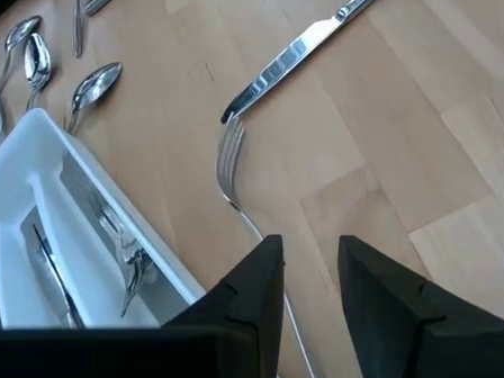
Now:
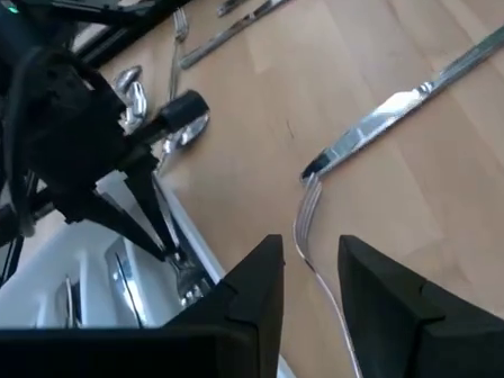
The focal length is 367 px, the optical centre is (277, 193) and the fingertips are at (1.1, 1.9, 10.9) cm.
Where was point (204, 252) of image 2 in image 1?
[123, 211]
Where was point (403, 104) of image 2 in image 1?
[321, 31]
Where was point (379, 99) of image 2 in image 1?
[299, 30]
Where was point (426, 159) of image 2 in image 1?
[347, 86]
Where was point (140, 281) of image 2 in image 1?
[62, 257]
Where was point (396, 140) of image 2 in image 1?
[316, 69]
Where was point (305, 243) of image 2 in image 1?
[230, 185]
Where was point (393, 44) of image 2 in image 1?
out of view
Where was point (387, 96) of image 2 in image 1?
[306, 26]
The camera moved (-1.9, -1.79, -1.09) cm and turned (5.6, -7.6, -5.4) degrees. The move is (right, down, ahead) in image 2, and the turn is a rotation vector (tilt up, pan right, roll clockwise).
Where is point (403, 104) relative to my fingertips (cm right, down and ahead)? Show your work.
Same point in image 1: (321, 31)
Lens distortion: small
Corrected for the turn = (321, 31) rotated by (-5.6, 7.6, 5.4) degrees = (382, 75)
Shift in y = 75 - 104 = -29 px
Pixels from centre = 75 - 193 = -118 px
Depth = (focal length × move down - pixels from centre × move ahead) / shift = (367 × (-1.79) - (-118) × (-1.09)) / (-29) = (-656.93 - 128.62) / (-29) = -785.55 / (-29) = 27.1 cm
Right of the camera = (x - centre x) × depth / focal length = (403 - 277) × 27.1 / 367 = 9.3 cm
Down from the camera = (y - centre y) × depth / focal length = (104 - 193) × 27.1 / 367 = -6.6 cm
Offset = (right, down, depth) - fingertips = (9.3, -6.6, 27.1) - (1.1, 1.9, 10.9) = (8.2, -8.5, 16.2) cm
If I closed now, would that point be between the fingertips? no
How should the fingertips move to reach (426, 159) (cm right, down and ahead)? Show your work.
Same point in image 1: (347, 86)
Lens distortion: small
Corrected for the turn = (347, 86) rotated by (-5.6, 7.6, 5.4) degrees = (405, 130)
Shift in y = 130 - 159 = -29 px
Pixels from centre = 130 - 193 = -63 px
Depth = (focal length × move down - pixels from centre × move ahead) / shift = (367 × (-1.79) - (-63) × (-1.09)) / (-29) = (-656.93 - 68.67) / (-29) = -725.6 / (-29) = 25.0 cm
Right of the camera = (x - centre x) × depth / focal length = (426 - 277) × 25.0 / 367 = 10.1 cm
Down from the camera = (y - centre y) × depth / focal length = (159 - 193) × 25.0 / 367 = -2.3 cm
Offset = (right, down, depth) - fingertips = (10.1, -2.3, 25.0) - (1.1, 1.9, 10.9) = (9.0, -4.2, 14.1) cm
If I closed now, would that point be between the fingertips? no
